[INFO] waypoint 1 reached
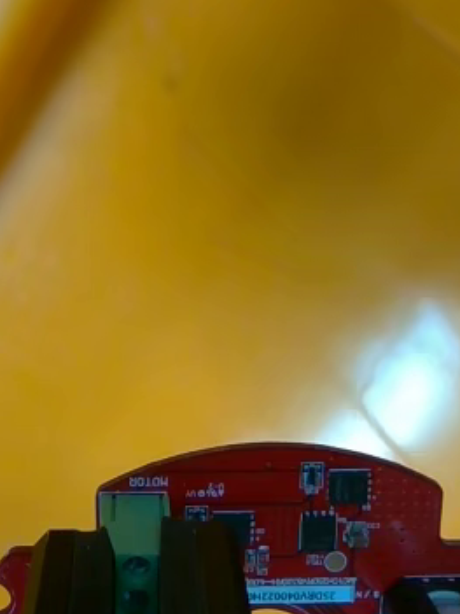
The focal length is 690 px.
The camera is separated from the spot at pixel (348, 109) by 19.8 cm.
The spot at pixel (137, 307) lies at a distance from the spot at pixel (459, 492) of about 14.0 cm.
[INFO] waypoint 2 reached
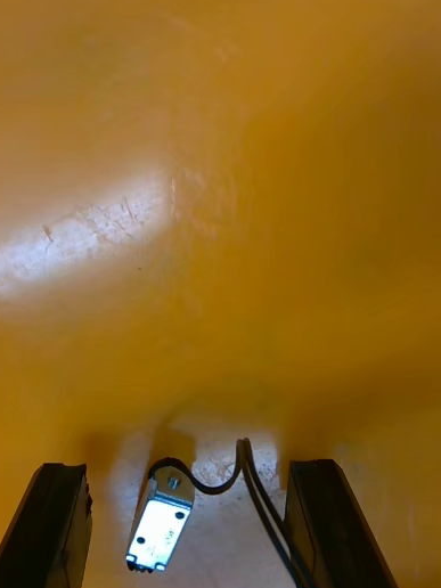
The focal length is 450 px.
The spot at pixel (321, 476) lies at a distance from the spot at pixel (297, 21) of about 9.1 cm.
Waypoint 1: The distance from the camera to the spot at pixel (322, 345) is 23.4 cm.
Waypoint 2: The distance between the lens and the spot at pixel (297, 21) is 8.3 cm.
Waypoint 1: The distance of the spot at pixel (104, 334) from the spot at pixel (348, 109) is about 10.3 cm.
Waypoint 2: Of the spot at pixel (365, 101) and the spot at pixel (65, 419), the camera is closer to the spot at pixel (365, 101).
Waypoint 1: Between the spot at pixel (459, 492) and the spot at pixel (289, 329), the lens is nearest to the spot at pixel (289, 329).
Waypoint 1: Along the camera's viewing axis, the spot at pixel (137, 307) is 21.9 cm out.
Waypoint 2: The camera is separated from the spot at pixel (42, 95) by 8.8 cm.
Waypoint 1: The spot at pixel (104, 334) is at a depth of 22.2 cm.
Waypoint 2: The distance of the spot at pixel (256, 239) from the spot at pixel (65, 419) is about 6.4 cm.
